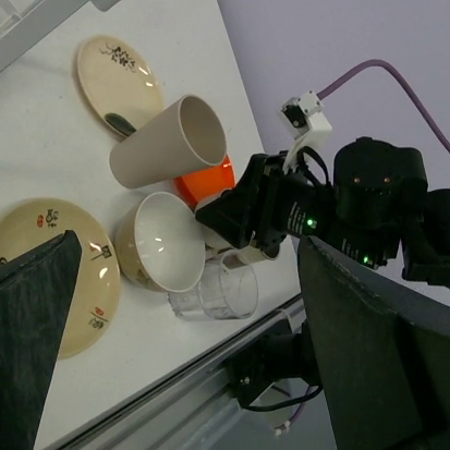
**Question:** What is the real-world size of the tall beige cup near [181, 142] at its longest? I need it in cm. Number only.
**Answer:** 14.4

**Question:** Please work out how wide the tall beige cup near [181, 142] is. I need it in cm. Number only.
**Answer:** 7.3

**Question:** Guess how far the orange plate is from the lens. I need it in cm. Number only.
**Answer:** 65.4

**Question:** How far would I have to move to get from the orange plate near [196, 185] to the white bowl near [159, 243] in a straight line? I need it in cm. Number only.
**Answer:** 14.0

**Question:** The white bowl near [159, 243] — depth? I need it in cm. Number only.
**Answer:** 54.4

